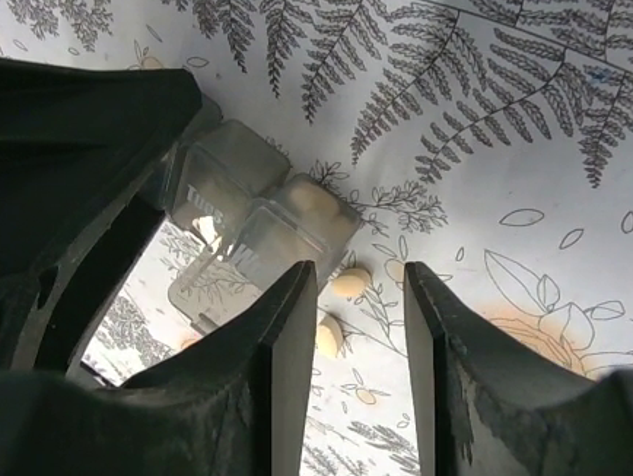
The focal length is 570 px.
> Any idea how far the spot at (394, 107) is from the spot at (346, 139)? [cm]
approx 2.1 cm
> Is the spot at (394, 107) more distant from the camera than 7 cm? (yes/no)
yes
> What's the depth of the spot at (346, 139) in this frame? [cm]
Roughly 16.5 cm.
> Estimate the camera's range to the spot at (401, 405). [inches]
The camera is 9.0 in from the spot at (401, 405).
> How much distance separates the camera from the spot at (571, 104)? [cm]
Maybe 12.2 cm.
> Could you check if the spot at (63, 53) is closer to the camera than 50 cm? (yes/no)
yes
